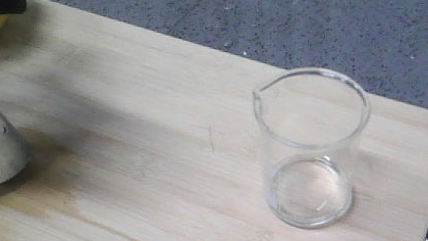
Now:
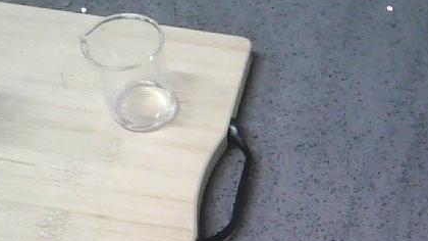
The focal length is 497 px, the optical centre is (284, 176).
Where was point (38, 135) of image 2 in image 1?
[167, 207]
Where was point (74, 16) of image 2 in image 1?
[237, 60]
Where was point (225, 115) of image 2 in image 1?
[421, 225]
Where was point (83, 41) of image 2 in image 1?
[256, 97]
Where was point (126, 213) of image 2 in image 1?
out of view
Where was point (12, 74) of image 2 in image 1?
[153, 119]
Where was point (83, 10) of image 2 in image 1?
[245, 54]
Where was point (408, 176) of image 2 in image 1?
out of view
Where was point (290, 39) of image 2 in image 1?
out of view
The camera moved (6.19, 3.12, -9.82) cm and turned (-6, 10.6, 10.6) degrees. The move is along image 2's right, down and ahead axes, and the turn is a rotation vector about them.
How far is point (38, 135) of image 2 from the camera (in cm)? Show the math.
Match in image 1: (167, 207)
Lens distortion: small
With the camera's turn undone = (167, 207) rotated by (6, -10.6, -10.6) degrees = (69, 186)
Parallax in y = 186 - 135 = 51 px
Pixels from centre = 186 - 176 = 10 px
Depth = (focal length · move down - pixels from centre · move ahead) / parallax = (497 · 3.12 - 10 · (-9.82)) / 51 = (1550.64 - (-98.2)) / 51 = 1648.84 / 51 = 32.3 cm
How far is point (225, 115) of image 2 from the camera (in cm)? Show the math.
Match in image 1: (421, 225)
Lens distortion: small
With the camera's turn undone = (421, 225) rotated by (6, -10.6, -10.6) degrees = (328, 155)
Parallax in x = 328 - 225 = 103 px
Pixels from centre = 328 - 284 = 44 px
Depth = (focal length · move right - pixels from centre · move ahead) / parallax = (497 · 6.19 - 44 · (-9.82)) / 103 = (3076.43 - (-432.08)) / 103 = 3508.51 / 103 = 34.1 cm
